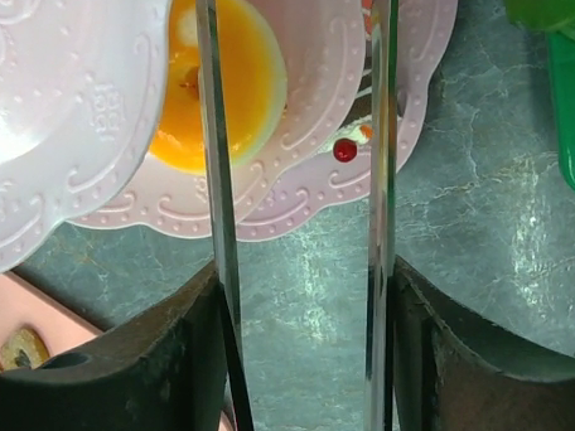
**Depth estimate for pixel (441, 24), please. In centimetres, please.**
Close to 25.0 cm.

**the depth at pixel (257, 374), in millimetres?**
370 mm, roughly.

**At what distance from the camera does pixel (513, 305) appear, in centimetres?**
29.2 cm.

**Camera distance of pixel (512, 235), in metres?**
It's 0.283 m away.

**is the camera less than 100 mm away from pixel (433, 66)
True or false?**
False

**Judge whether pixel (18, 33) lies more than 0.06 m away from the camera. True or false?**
True

